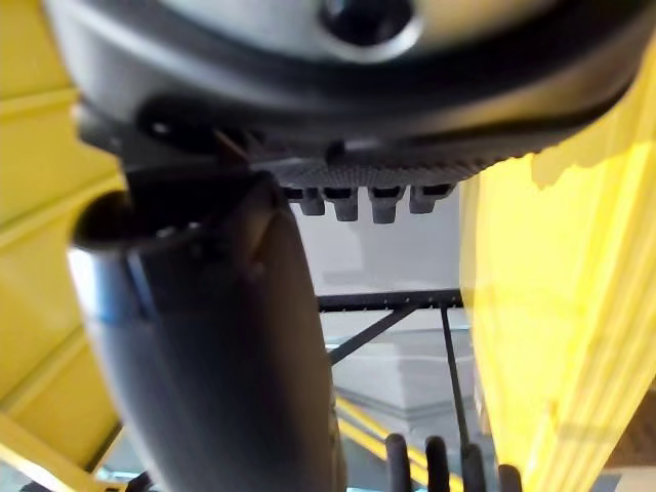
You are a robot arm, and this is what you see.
The camera is separated from the spot at <292, 456> by 2.6 inches.
As for the spot at <269, 435> and the spot at <616, 191>, the farther away is the spot at <616, 191>.
The range from the camera to the spot at <404, 130> is 2.1 inches.
The spot at <446, 193> is at a depth of 4.7 inches.
A straight line from the spot at <269, 435> to the spot at <404, 130> would be 2.5 inches long.
